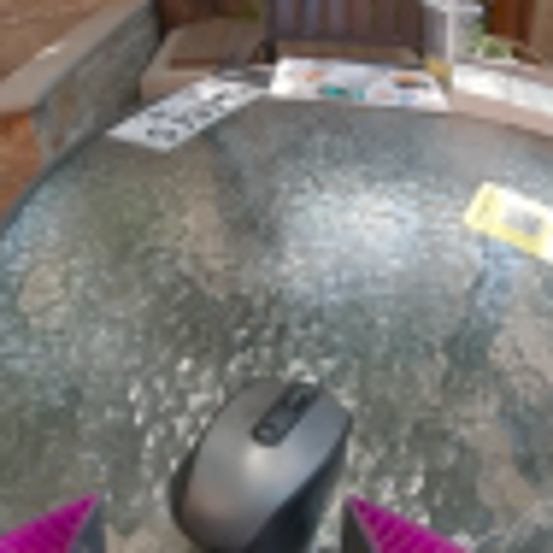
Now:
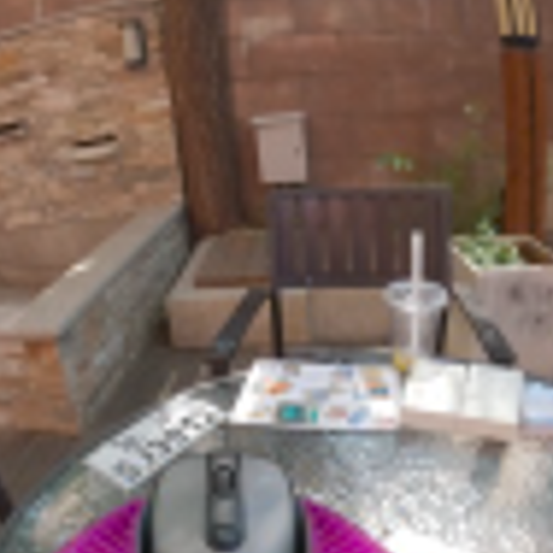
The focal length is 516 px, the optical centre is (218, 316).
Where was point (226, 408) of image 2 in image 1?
[262, 87]
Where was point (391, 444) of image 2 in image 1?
[447, 122]
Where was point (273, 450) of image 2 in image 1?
[324, 117]
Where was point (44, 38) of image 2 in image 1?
out of view
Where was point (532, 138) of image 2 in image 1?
out of view
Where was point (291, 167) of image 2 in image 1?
out of view
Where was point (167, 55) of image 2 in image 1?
out of view
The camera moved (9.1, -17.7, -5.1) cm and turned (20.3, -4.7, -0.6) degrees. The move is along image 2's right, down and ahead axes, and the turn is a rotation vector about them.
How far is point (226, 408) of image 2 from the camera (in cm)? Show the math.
Same point in image 1: (262, 87)
Lens distortion: too large to triangulate
Depth by eye ≈ 67.1 cm
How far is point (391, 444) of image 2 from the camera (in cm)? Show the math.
Same point in image 1: (447, 122)
Lens distortion: too large to triangulate
Depth by eye ≈ 56.5 cm
